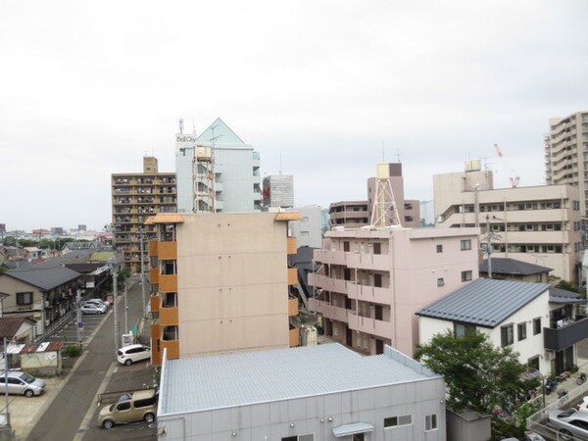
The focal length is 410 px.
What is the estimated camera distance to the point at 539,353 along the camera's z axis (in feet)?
81.0

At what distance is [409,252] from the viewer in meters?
27.5

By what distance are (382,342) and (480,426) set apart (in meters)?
13.0

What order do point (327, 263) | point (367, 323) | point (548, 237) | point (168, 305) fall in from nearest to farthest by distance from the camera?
point (168, 305), point (367, 323), point (327, 263), point (548, 237)

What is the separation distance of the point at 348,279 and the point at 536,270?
765 inches

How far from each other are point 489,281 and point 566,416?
10.5m

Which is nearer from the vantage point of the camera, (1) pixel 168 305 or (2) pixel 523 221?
(1) pixel 168 305

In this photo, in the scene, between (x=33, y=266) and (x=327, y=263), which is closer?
(x=327, y=263)

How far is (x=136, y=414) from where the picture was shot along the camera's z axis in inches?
840

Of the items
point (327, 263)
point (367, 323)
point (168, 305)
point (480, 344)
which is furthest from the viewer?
point (327, 263)

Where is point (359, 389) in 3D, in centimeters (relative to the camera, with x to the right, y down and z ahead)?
(257, 666, 1602)

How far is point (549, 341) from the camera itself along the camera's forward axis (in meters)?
24.6

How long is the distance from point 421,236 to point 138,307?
3932 cm

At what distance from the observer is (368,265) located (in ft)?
100

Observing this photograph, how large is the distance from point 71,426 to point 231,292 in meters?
10.8

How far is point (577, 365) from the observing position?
91.1ft

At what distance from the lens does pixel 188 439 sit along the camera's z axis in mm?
14297

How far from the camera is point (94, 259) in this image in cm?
7450

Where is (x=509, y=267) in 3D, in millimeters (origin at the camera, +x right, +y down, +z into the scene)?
(20843, 4510, 39375)

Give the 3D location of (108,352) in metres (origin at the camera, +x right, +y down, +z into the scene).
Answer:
(-15.58, 11.06, 34.09)

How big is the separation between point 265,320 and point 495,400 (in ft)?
44.8

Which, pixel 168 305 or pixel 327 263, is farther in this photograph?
pixel 327 263

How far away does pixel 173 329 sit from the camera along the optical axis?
2588cm
